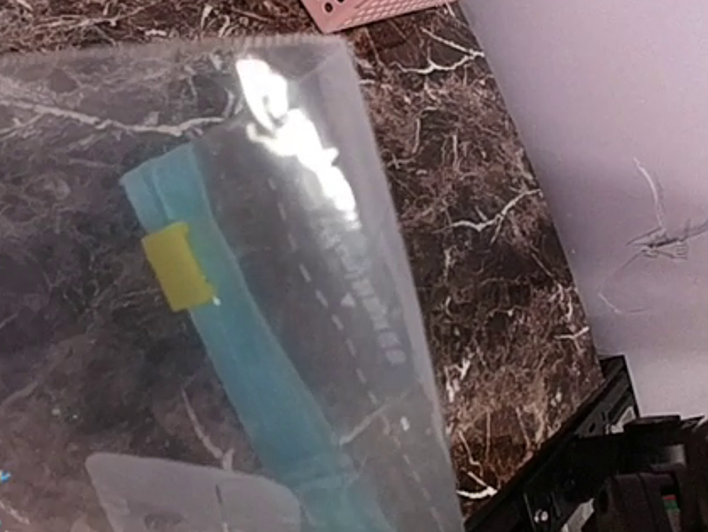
**Question:** What's the depth of pixel (92, 107) in this frame in m? Just the number.
**Answer:** 0.300

**Question:** Compute the depth of pixel (394, 141) in camera coordinates. In m, please. Just the number.
**Answer:** 0.478

**Question:** Would you say pixel (48, 75) lies more than 0.2 metres from where the camera is?
**Answer:** Yes.

**Question:** What's the distance to pixel (639, 237) from the camera position in m? Just the number.
**Answer:** 0.649

**Question:** Give me the direct distance from pixel (577, 472) to pixel (92, 107). In m, please. Just the number.
**Answer:** 0.504

**Question:** If I'm looking through this camera, how far away is pixel (577, 472) in m? Just the number.
**Answer:** 0.502

**Question:** Which is further off, pixel (76, 483) or pixel (644, 287)?
**Answer:** pixel (644, 287)

**Question:** I'd like to know the distance between pixel (76, 483) and pixel (48, 75). In m, please. Just the number.
**Answer:** 0.223

